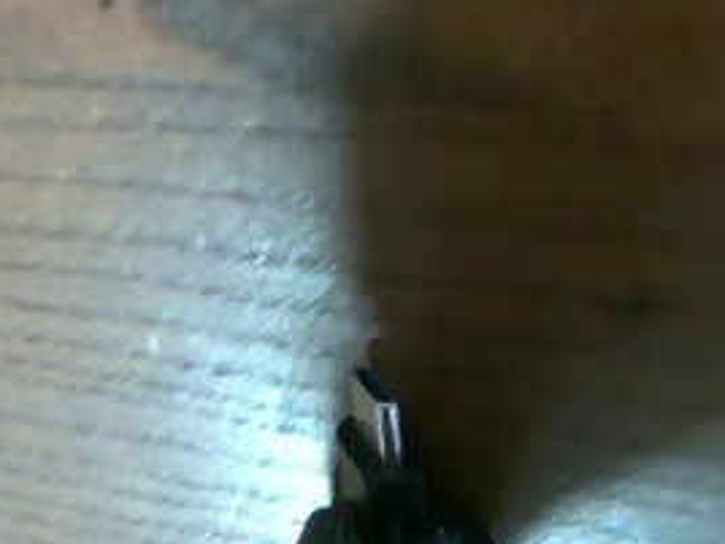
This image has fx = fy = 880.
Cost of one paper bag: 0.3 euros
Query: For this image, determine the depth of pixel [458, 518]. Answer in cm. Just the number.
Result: 8.9
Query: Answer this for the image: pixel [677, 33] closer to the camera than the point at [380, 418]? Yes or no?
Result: yes
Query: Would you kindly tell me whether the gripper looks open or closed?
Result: It appears closed.
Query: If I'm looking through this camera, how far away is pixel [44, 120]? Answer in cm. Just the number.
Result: 8.6
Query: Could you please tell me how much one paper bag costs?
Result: 0.3 euros
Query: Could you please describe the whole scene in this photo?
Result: The photo is a blurry close-up of a surface with dark, roughly parallel lines that look like wood grain. The left side is brightly lit with a bluish-white glare, while a dark brown shadow covers much of the right. A dark gripper-like mechanism with a shiny metallic part reaches in from the bottom edge.
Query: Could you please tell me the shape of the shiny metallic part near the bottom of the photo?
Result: Roughly rectangular and narrow.
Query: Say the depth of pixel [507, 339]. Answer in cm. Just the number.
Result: 8.5
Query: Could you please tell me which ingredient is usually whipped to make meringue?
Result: Egg whites
